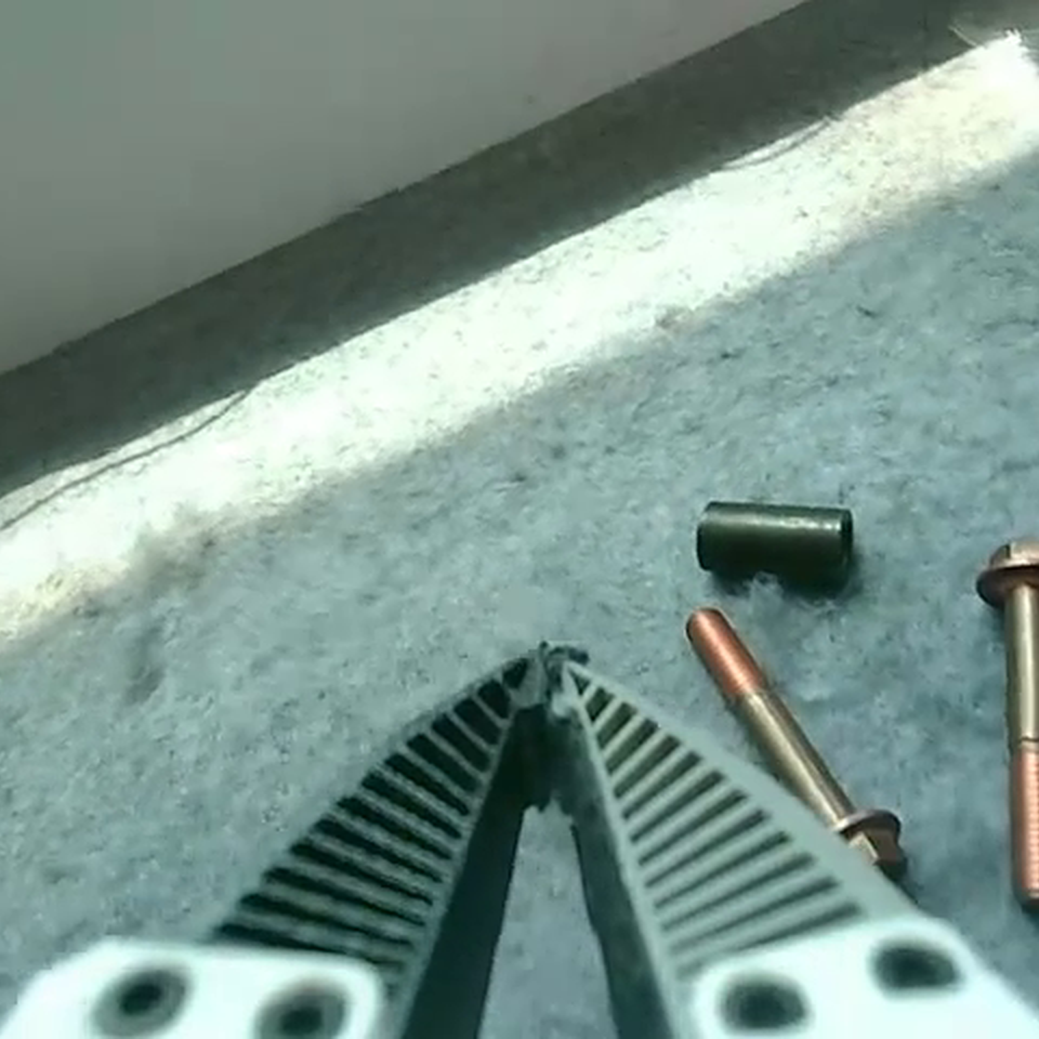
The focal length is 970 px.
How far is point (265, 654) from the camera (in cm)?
26.8
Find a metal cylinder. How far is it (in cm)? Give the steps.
Location: (791, 542)
Edges: (695, 542), (851, 551)
Size in the image = sqrt((851 - 695)**2 + (551 - 542)**2) = 156 px
True size ~ 3.6 cm
Depth = focal length * true size / size in the image = 970 * 3.6 / 156 = 22.4 cm
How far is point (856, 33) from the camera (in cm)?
41.1
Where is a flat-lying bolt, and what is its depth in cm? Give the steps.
Location: (1027, 579)
Edges: (1029, 542), (1029, 908)
Size in the image = 908 - 542 = 366 px
True size ~ 7.3 cm
Depth = focal length * true size / size in the image = 970 * 7.3 / 366 = 19.3 cm
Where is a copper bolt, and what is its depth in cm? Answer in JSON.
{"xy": [873, 832], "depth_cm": 17.8}
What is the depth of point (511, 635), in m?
0.25
